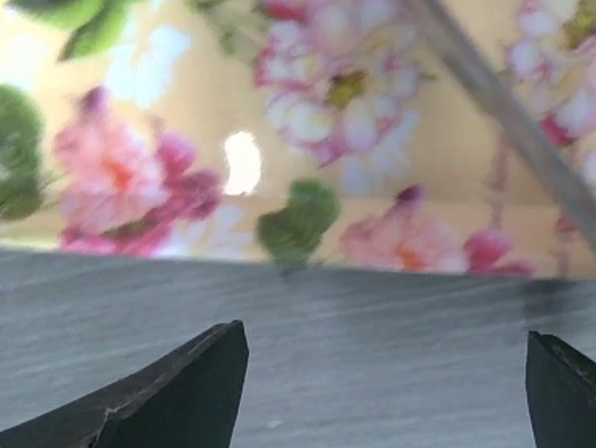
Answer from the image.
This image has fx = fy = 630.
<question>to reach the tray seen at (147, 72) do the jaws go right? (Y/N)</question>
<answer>N.</answer>
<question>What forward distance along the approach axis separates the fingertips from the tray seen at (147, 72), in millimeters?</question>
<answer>Estimated 43 millimeters.</answer>
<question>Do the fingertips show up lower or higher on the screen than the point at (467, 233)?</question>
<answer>The fingertips are lower in the frame.</answer>
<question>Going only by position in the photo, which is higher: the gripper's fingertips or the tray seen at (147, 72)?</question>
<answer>In the photo, the tray seen at (147, 72) appears higher than the gripper's fingertips.</answer>
